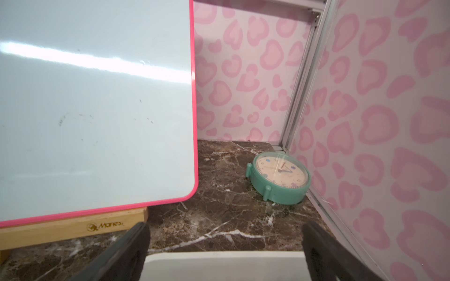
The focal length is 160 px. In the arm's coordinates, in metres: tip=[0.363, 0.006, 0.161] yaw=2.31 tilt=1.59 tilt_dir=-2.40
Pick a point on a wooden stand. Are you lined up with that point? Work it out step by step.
Wooden stand: at (103, 220)
Going straight down, the gripper lands: below the image
Error right in the image ≈ -0.137 m
Error up in the image ≈ 0.065 m
Image right, in the arm's axes = (cos(yaw), sin(yaw)) = (cos(2.31), sin(2.31)) = (-0.674, 0.739)
Image up, in the arm's axes = (-sin(yaw), cos(yaw)) = (-0.739, -0.674)
Move = error right × image right + error up × image up = -0.137 × (-0.674, 0.739) + 0.065 × (-0.739, -0.674) = (0.044, -0.145) m
Goal = tip + move = (0.363, 0.006) + (0.044, -0.145) = (0.407, -0.139) m
Distance to move = √(0.044² + (-0.145)²) = 0.152 m
Lined up (within 0.02 m)? 0.152 ≥ 0.02, so no
